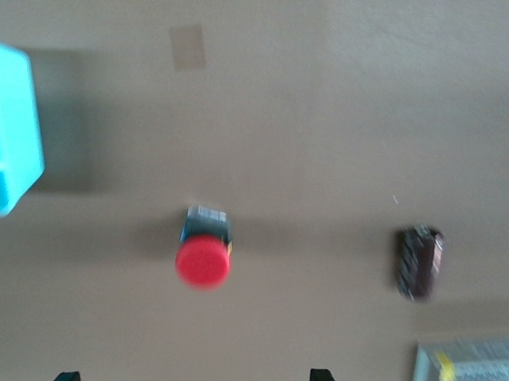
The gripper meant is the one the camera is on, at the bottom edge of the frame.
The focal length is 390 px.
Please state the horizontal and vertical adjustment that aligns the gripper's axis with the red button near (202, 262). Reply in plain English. To center the red button near (202, 262) on the tool axis, the gripper moves 0.1 in left and 1.3 in up.
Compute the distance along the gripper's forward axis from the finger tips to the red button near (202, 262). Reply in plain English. The approach depth from the fingertips to the red button near (202, 262) is about 4.2 in.
